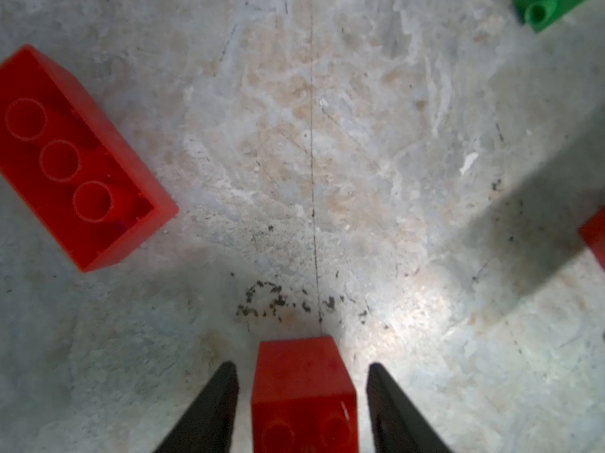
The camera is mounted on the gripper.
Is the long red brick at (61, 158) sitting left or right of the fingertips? left
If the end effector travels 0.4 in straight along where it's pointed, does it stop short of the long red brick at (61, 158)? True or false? true
